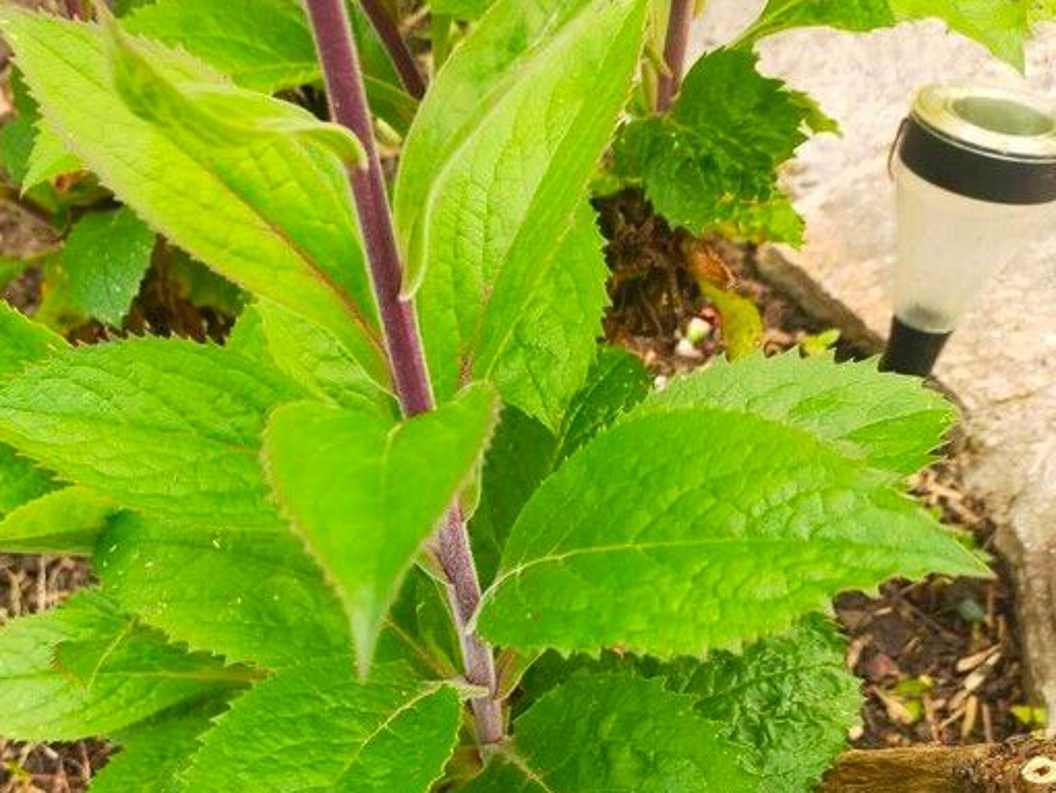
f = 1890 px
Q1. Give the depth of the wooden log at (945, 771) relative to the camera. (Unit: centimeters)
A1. about 65.3 centimetres

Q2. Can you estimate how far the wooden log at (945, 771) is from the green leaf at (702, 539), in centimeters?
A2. about 17.2 centimetres

